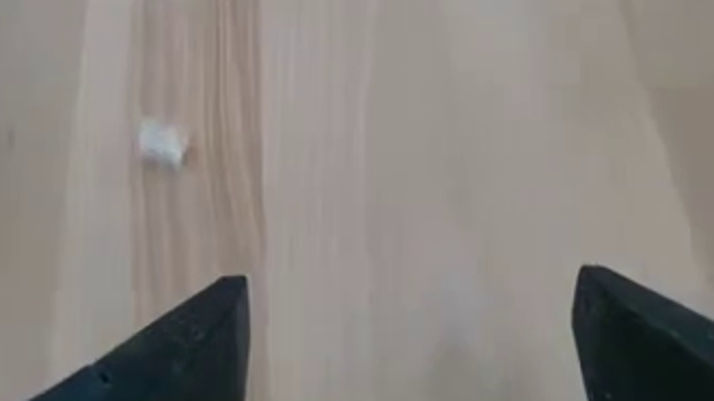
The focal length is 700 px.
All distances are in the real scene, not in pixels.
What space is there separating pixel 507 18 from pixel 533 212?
0.06 metres

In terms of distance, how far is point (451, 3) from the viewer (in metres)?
0.19

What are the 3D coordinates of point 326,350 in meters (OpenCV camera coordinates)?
(-0.006, 0.031, 0.146)

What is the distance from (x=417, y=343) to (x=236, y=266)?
0.141 feet

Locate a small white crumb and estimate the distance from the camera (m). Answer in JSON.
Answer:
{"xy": [158, 143], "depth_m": 0.167}

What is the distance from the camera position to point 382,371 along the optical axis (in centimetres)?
14.4

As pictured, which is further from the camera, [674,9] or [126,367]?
[674,9]

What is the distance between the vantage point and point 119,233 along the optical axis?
0.16 meters

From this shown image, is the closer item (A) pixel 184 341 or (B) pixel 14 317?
(A) pixel 184 341

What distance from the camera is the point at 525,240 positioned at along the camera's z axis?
156 mm

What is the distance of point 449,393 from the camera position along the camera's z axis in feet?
0.47

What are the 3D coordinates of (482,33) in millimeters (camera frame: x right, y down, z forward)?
(32, -43, 181)

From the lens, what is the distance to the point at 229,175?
6.48 inches

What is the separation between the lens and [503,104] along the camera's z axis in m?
0.17

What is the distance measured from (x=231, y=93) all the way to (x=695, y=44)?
118 mm

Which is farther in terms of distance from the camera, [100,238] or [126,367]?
[100,238]

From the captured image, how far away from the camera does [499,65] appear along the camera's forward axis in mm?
177

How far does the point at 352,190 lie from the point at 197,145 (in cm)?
4.0
